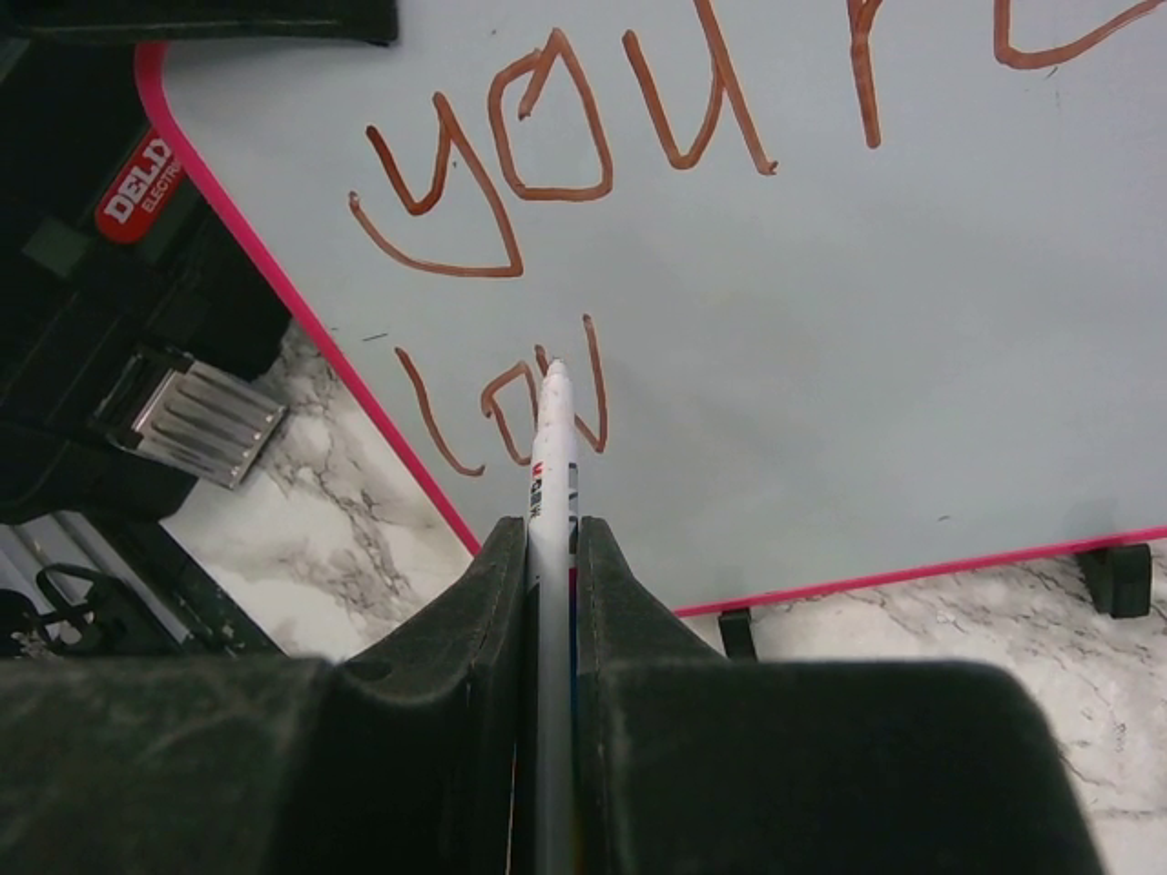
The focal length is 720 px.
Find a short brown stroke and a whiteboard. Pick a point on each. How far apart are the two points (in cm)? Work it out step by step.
Short brown stroke: pixel (557, 50), depth ~ 17.5 cm
Whiteboard: pixel (877, 354), depth ~ 23.0 cm
Difference in the image plane ~ 12.2 cm
Depth difference = 23.0 - 17.5 = 5.5 cm
Total distance = sqrt(difference in the image plane**2 + depth difference**2) = sqrt(12.2**2 + 5.5**2) = 13.4 cm
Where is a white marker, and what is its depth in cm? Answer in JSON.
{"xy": [553, 518], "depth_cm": 13.7}
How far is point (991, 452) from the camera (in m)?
0.26
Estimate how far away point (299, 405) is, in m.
0.47
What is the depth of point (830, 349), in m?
0.23
